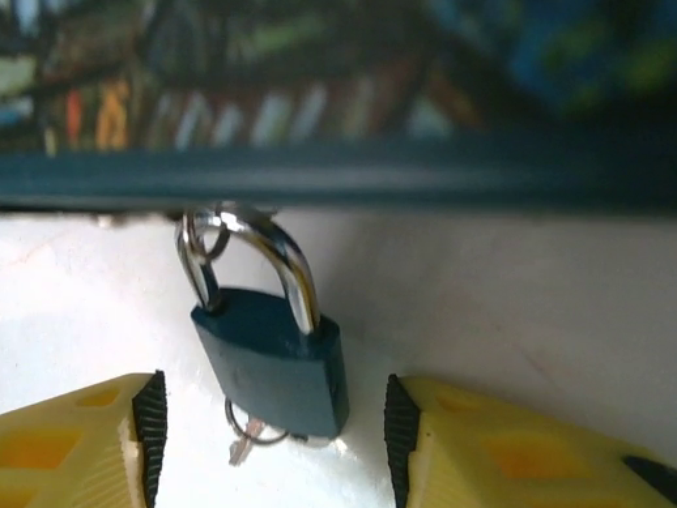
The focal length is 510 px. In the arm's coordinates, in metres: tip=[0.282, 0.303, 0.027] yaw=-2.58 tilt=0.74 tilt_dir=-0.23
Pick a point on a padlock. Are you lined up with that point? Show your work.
Padlock: at (272, 354)
Going straight down, the gripper lands at: (276, 400)
Error right in the image ≈ 0.003 m
Error up in the image ≈ 0.010 m
Image right, in the arm's axes = (cos(yaw), sin(yaw)) = (cos(-2.58), sin(-2.58)) = (-0.846, -0.533)
Image up, in the arm's axes = (-sin(yaw), cos(yaw)) = (0.533, -0.846)
Move = error right × image right + error up × image up = 0.003 × (-0.846, -0.533) + 0.010 × (0.533, -0.846) = (0.003, -0.010) m
Target = tip + move = (0.282, 0.303) + (0.003, -0.010) = (0.285, 0.293) m
Length of the move = √(0.003² + (-0.010)²) = 0.010 m
Lined up (within 0.02 m)? 0.010 < 0.02, so yes
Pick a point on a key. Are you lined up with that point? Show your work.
Key: at (243, 443)
Going straight down, the gripper lands at: (276, 400)
Error right in the image ≈ -0.017 m
Error up in the image ≈ -0.016 m
Image right, in the arm's axes = (cos(yaw), sin(yaw)) = (cos(-2.58), sin(-2.58)) = (-0.846, -0.533)
Image up, in the arm's axes = (-sin(yaw), cos(yaw)) = (0.533, -0.846)
Move = error right × image right + error up × image up = -0.017 × (-0.846, -0.533) + (-0.016) × (0.533, -0.846) = (0.006, 0.023) m
Target = tip + move = (0.282, 0.303) + (0.006, 0.023) = (0.288, 0.326) m
Length of the move = √(0.006² + 0.023²) = 0.024 m
Lined up (within 0.02 m)? 0.024 ≥ 0.02, so no
